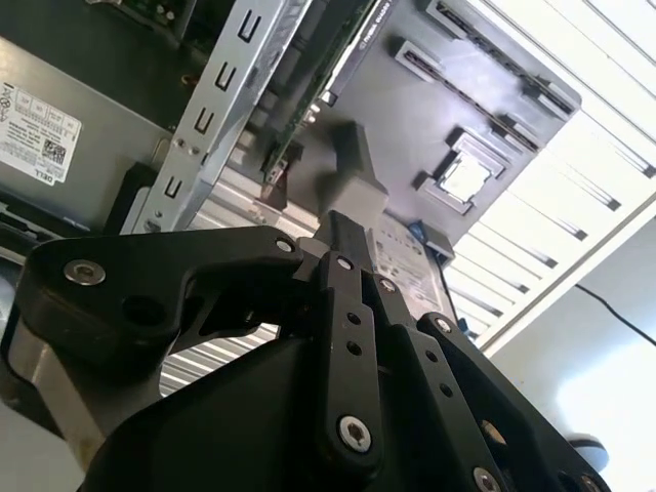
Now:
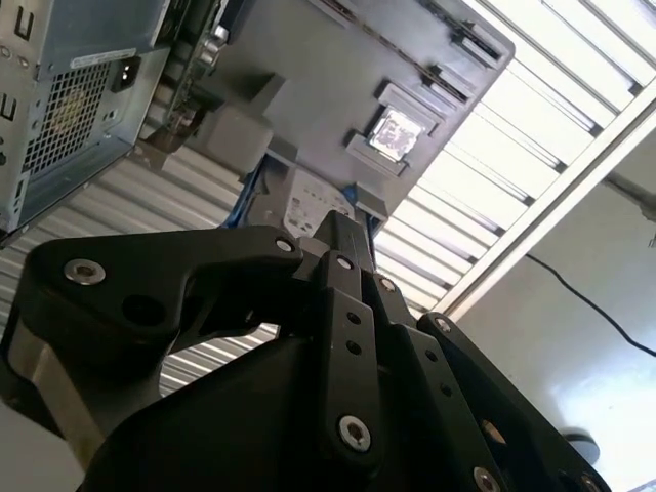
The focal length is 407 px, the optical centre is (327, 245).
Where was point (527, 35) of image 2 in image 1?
[595, 89]
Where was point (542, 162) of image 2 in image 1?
[597, 200]
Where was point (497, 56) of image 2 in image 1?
[569, 111]
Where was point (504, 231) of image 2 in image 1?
[556, 263]
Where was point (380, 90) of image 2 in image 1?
[454, 138]
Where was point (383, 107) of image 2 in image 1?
[455, 153]
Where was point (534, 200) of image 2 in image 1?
[586, 235]
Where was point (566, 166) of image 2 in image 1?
[619, 204]
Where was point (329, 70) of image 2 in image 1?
[406, 119]
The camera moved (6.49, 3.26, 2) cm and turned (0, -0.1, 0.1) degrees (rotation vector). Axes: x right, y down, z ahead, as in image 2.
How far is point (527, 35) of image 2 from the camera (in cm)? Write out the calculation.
Same point in image 1: (595, 89)
Lens distortion: small
With the camera's turn undone = (595, 89) rotated by (0, 0.1, -0.1) degrees = (596, 88)
Disparity in x = 596 − 527 = 69 px
Pixels from centre = 596 − 327 = 269 px
Depth = (focal length × move right − pixels from centre × move ahead) ÷ disparity = (407 × 6.49 − 269 × 2) ÷ 69 = (2641.43 − 538) ÷ 69 = 2103.43 ÷ 69 = 30.5 cm
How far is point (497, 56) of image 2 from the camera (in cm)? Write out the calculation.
Same point in image 1: (569, 111)
Lens distortion: small
With the camera's turn undone = (569, 111) rotated by (0, 0.1, -0.1) degrees = (570, 110)
Disparity in x = 570 − 497 = 73 px
Pixels from centre = 570 − 327 = 243 px
Depth = (focal length × move right − pixels from centre × move ahead) ÷ disparity = (407 × 6.49 − 243 × 2) ÷ 73 = (2641.43 − 486) ÷ 73 = 2155.43 ÷ 73 = 29.5 cm
